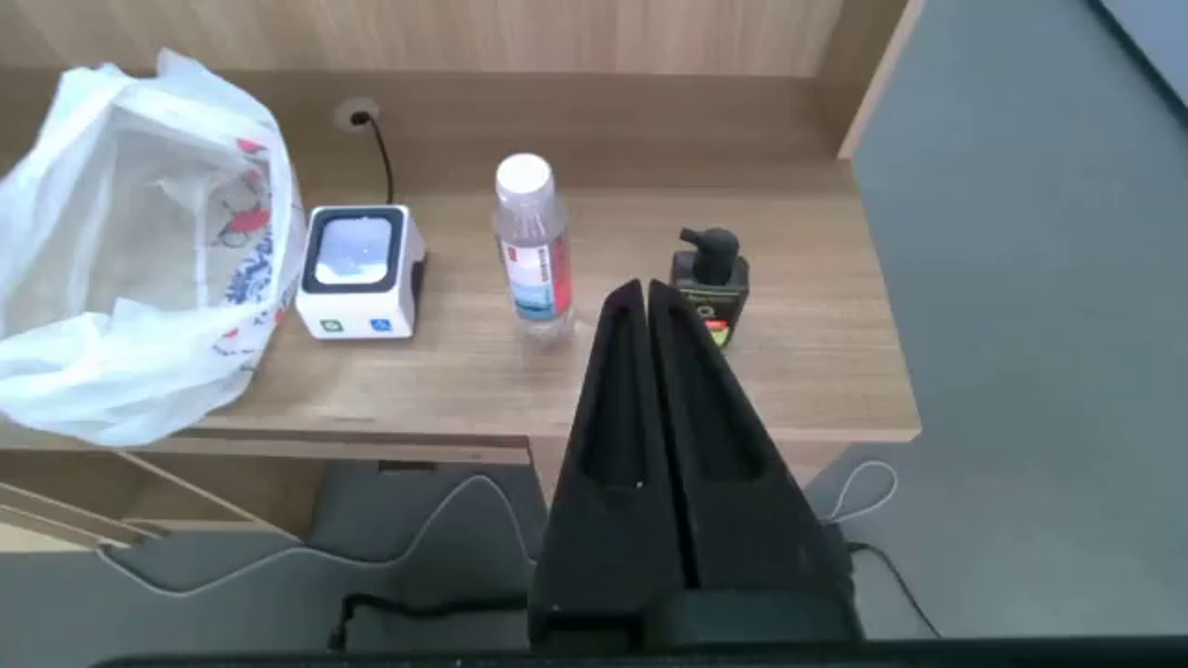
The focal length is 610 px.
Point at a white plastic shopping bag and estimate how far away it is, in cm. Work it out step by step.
Location: (129, 251)
Edges: (152, 78), (152, 440)
Size in pixels = 440 − 78 = 362 px
True size ≈ 33.0 cm
Distance from the camera = focal length × true size ÷ size in pixels = 610 × 33.0 ÷ 362 = 55.6 cm
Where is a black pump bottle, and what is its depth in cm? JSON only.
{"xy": [711, 295], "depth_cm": 51.7}
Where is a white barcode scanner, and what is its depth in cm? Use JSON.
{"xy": [357, 273], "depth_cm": 54.9}
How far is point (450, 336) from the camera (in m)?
0.589
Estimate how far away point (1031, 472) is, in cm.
132.4
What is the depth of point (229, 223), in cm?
64.4
